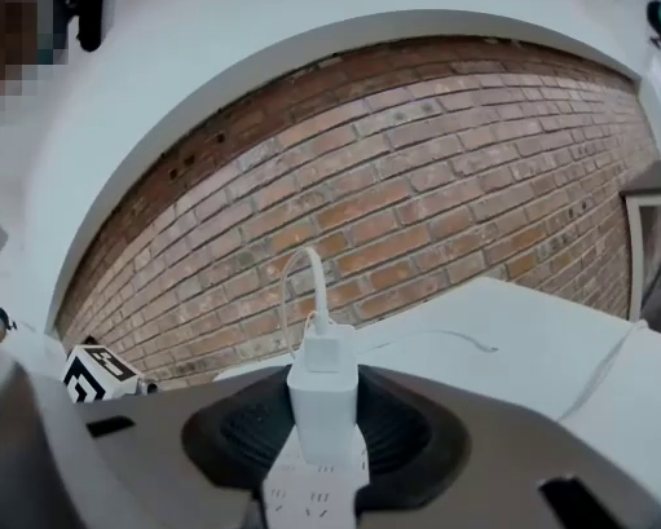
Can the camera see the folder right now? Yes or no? No.
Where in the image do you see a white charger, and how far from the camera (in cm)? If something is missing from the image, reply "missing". (325, 401), 8.4 cm
